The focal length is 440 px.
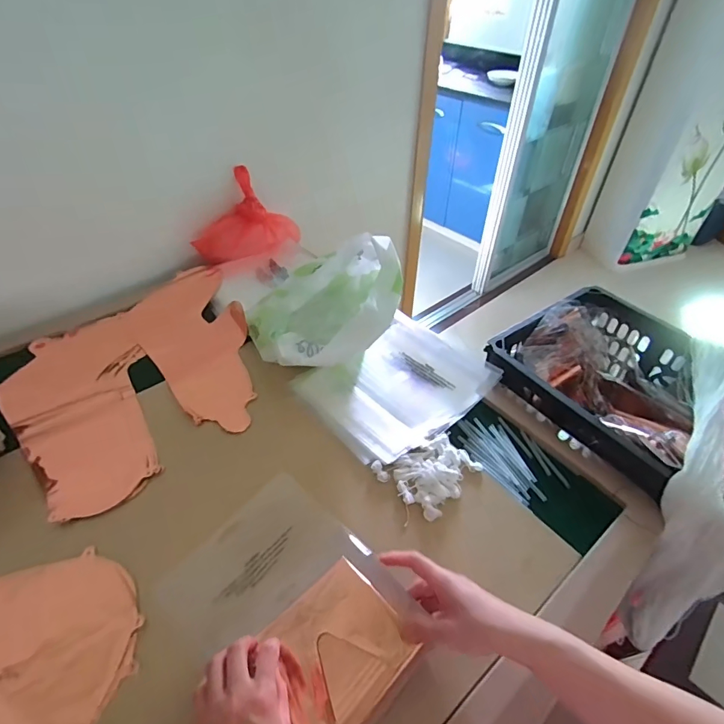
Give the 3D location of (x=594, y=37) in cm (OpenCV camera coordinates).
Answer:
(101.6, -141.9, 190.4)

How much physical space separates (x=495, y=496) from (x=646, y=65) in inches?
100.08

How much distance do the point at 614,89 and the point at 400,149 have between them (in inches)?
63.10

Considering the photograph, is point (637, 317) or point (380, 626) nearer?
point (380, 626)

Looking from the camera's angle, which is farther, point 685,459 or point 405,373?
point 405,373

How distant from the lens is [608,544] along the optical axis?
1.756ft

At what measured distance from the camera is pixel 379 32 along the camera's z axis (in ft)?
3.486

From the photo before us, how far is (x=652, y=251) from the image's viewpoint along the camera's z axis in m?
2.401

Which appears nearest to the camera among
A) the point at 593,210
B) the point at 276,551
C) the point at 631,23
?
the point at 276,551

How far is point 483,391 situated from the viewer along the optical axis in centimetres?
69.7

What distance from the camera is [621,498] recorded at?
579mm

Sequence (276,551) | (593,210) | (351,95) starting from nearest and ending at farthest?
1. (276,551)
2. (351,95)
3. (593,210)

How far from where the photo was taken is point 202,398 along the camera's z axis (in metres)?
0.687

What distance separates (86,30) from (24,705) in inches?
36.89

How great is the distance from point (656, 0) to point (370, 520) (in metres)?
2.614

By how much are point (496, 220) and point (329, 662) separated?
1996 millimetres

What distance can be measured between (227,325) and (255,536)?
1.372 feet

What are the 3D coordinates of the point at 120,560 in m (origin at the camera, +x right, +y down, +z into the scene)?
(-0.280, 0.231, 0.505)

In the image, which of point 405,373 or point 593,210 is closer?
point 405,373

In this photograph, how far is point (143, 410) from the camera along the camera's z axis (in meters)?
0.673

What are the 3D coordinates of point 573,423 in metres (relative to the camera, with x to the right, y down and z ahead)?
(0.323, 0.094, 0.664)

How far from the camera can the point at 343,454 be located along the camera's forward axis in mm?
612

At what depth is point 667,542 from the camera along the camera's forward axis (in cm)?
58.5
